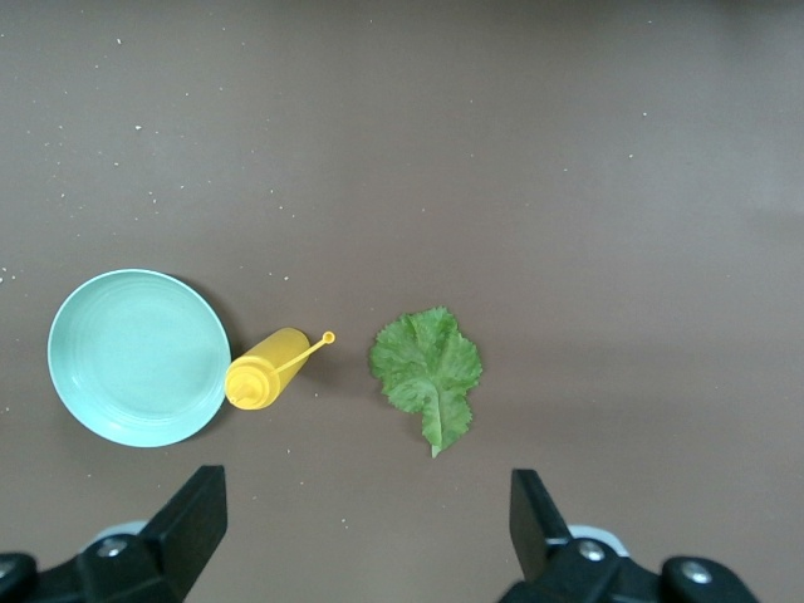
Could you work out how the leaf at pixel (425,363) must move to reach the plate at pixel (138,346), in terms of the camera's left/right, up/down and forward/back? Answer in m.
Answer: 0.322 to the left, then 0.019 up, then 0.000 back
Robot gripper fingers open to 0.19 m: is the leaf too wide to fit between them? True or false?
Answer: False.
